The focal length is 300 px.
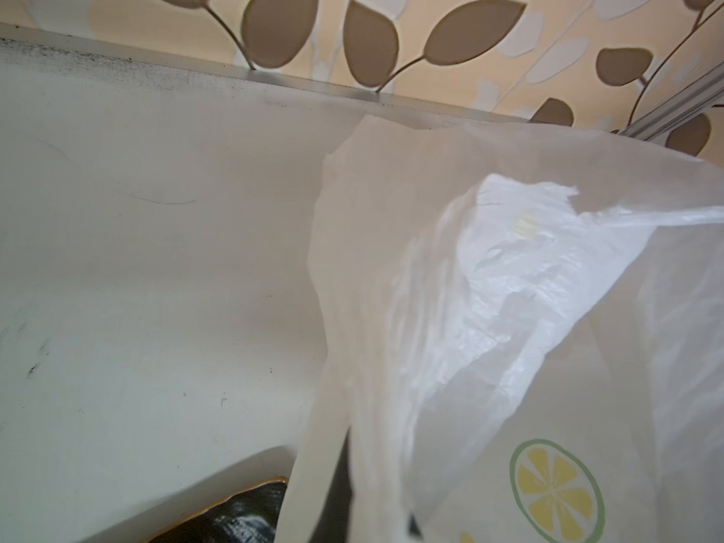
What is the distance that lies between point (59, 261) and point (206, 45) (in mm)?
251

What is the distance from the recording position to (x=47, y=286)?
0.23 metres

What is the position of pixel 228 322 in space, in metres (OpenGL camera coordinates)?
(-0.114, -0.041, -0.264)

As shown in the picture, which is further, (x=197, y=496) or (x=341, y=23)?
(x=341, y=23)

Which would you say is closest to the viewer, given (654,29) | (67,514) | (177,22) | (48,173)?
(67,514)

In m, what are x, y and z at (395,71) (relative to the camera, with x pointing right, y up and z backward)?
(0.044, 0.242, -0.390)

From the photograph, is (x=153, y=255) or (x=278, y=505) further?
(x=153, y=255)

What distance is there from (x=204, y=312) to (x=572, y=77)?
557mm

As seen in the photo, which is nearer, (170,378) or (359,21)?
(170,378)

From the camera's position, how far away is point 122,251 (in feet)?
0.84

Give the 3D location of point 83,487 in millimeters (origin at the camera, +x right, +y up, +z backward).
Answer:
(-187, -136, -209)

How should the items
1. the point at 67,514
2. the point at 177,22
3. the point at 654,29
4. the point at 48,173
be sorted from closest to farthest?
1. the point at 67,514
2. the point at 48,173
3. the point at 177,22
4. the point at 654,29

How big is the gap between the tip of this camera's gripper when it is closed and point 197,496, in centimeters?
20.5

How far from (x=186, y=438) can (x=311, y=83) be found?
14.64 inches

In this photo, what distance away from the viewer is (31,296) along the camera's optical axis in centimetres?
23.0

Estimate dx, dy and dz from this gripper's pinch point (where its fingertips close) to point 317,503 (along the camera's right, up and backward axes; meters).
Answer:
(-0.016, -0.022, -0.008)

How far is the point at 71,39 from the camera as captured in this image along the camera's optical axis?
30.0 centimetres

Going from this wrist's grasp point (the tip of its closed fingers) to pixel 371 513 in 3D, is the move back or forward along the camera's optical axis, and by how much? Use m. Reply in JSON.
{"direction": "back", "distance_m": 0.030}

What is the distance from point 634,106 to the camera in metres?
0.50

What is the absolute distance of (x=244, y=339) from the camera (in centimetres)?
26.4

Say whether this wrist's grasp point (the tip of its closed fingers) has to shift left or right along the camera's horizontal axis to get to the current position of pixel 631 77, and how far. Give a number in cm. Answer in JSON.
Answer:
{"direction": "right", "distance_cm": 40.6}

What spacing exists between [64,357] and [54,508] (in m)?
0.09

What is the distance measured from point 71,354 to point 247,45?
32.4 cm

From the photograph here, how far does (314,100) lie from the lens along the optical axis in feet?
1.18

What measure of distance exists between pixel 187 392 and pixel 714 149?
0.80 meters

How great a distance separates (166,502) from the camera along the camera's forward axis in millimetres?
219

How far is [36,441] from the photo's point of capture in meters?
0.21
